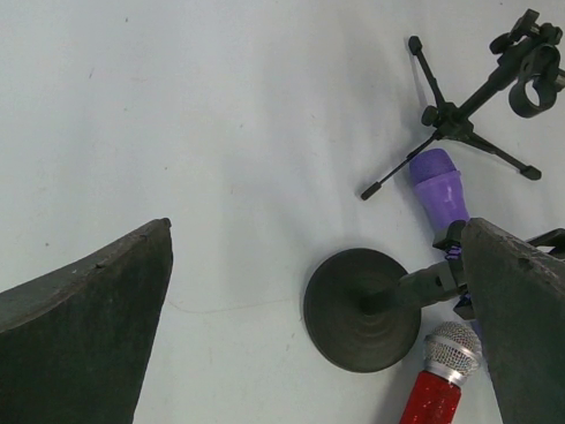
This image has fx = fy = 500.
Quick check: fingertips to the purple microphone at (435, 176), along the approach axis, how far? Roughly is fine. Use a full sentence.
The fingertips would come level with the purple microphone at (435, 176) after a forward move of 22 cm.
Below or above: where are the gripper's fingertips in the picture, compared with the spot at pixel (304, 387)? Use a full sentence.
In the picture, the gripper's fingertips are above the spot at pixel (304, 387).
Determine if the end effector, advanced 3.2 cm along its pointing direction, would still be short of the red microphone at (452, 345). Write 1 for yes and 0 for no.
1
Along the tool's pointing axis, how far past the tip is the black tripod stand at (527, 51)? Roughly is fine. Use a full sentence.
The forward distance from the fingertips along the gripper's axis to the black tripod stand is 23 cm.
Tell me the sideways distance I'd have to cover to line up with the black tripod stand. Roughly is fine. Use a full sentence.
The side-to-side move that centers the gripper on the black tripod stand is 16 cm to the right.
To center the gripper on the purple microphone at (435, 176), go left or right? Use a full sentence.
Relative to my fingers, the purple microphone at (435, 176) is on my right.
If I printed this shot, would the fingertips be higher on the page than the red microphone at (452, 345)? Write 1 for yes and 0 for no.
1.
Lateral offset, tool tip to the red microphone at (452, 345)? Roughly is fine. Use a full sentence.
The sideways correction needed to align the end effector with the red microphone at (452, 345) is 11 cm to the right.
